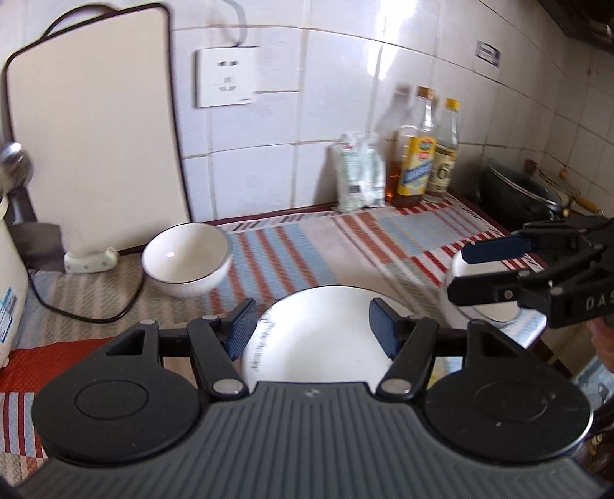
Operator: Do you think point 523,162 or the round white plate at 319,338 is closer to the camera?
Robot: The nearer one is the round white plate at 319,338.
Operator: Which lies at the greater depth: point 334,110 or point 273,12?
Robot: Point 334,110 is deeper.
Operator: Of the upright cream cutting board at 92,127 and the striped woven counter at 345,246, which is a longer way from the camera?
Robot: I think the striped woven counter.
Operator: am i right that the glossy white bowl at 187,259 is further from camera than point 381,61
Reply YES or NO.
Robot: NO
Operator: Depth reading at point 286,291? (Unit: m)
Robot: About 0.381m from the camera.
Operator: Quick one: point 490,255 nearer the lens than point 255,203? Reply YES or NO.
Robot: YES
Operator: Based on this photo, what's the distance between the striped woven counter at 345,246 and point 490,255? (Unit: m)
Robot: Somewhere around 0.290m.
